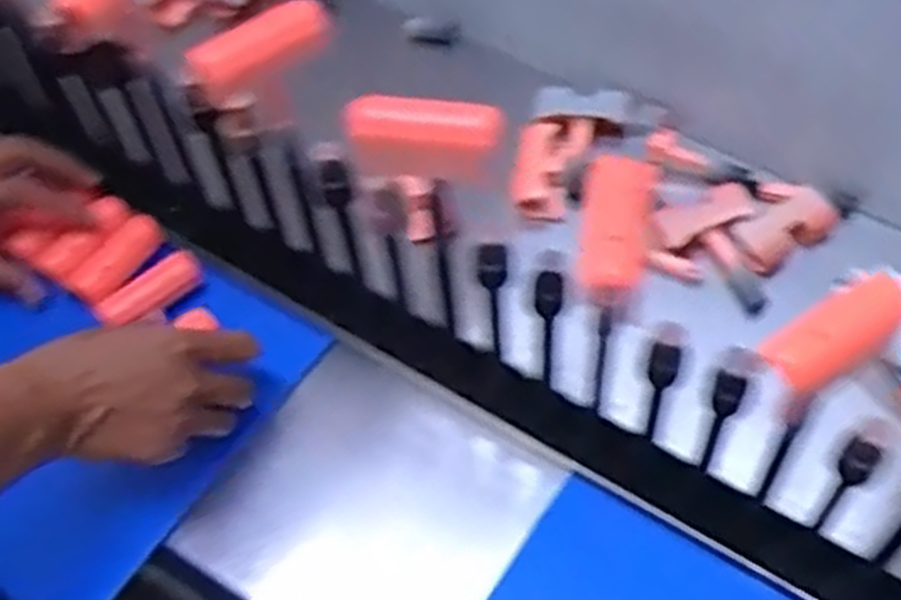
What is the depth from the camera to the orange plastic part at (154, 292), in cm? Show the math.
Edge pixels: (101, 321), (194, 257)
Real size across the view ≈ 8.2 cm
Apparent size = √((194 - 101)² + (321 - 257)²) = 113 px
Focal length ≈ 1050 px
Distance = focal length · real size / apparent size = 1050 · 8.2 / 113 = 76.2 cm
